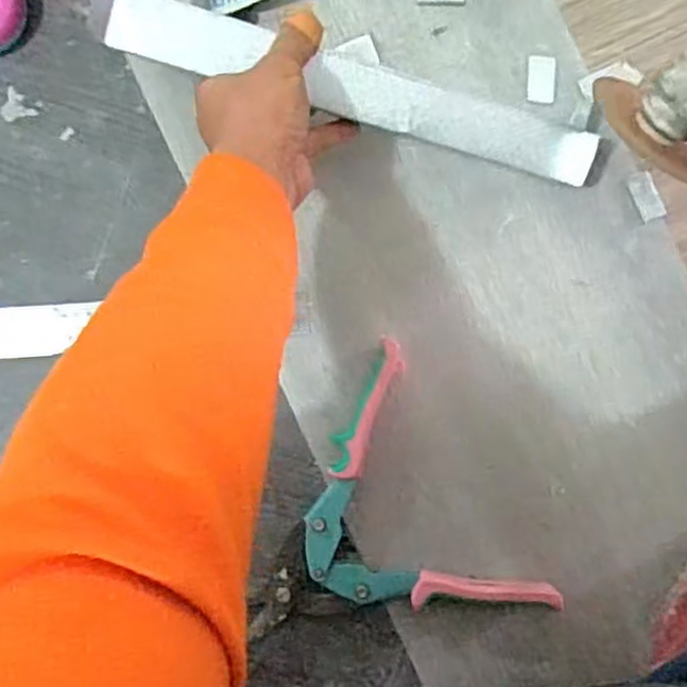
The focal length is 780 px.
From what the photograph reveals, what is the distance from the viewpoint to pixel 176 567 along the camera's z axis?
22.0 centimetres

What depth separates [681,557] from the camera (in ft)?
1.827

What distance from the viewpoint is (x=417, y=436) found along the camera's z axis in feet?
1.873

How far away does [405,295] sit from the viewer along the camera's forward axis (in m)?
0.571

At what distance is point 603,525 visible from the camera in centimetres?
56.3

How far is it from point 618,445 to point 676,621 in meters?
0.124

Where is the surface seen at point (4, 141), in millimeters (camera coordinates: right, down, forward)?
(-247, -147, 563)

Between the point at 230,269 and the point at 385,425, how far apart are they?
0.892ft

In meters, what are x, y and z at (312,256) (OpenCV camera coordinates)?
(-0.023, -0.064, 0.569)

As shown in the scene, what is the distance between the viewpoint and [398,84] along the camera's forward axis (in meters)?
0.504

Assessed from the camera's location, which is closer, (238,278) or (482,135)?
(238,278)

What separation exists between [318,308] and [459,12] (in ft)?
0.792

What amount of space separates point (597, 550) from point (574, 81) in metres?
0.340

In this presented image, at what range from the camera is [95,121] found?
56.8 centimetres

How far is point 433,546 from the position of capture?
0.564 meters

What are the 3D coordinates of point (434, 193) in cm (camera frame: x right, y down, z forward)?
(6.6, -10.9, 56.8)

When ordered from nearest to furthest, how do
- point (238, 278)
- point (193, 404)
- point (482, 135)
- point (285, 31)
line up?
point (193, 404) → point (238, 278) → point (285, 31) → point (482, 135)

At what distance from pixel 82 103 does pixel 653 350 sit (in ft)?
1.494

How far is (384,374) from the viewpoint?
0.557 meters

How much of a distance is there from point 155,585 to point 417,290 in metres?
0.390

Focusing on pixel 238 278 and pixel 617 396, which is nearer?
pixel 238 278

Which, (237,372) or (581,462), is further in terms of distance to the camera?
(581,462)

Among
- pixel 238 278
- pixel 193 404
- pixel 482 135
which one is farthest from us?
pixel 482 135
